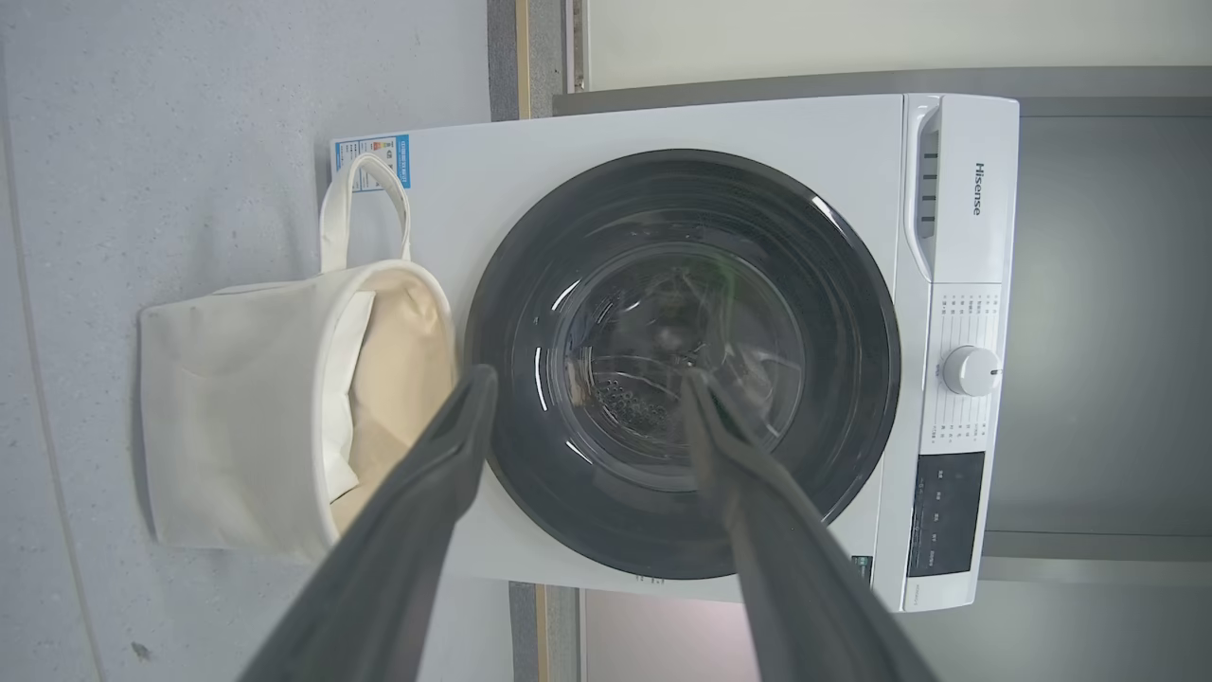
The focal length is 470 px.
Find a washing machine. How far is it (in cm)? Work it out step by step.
Position in the image: (759, 242)
Edges: (674, 108), (674, 596)
Size in the image = 596 - 108 = 488 px
Real size ~ 59.0 cm
Distance from the camera = focal length * real size / size in the image = 470 * 59.0 / 488 = 56.8 cm
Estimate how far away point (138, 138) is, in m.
0.41
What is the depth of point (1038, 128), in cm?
124.4
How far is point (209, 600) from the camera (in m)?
0.47
